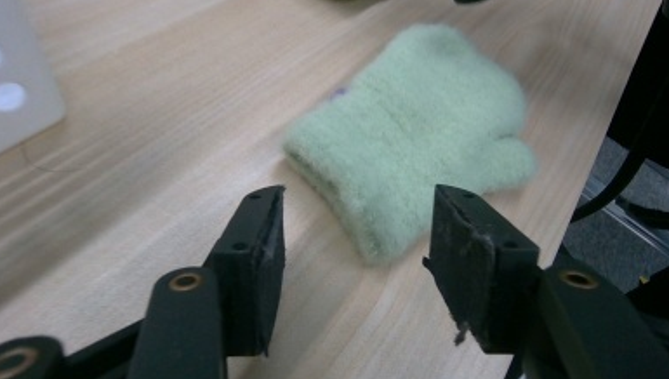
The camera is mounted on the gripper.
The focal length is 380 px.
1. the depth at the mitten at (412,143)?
14.0 cm
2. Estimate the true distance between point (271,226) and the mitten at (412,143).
7.3 cm
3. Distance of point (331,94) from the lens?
16.9 cm
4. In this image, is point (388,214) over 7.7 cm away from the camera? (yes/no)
yes
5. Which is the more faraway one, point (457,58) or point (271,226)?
point (457,58)
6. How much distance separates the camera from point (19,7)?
9.2 cm
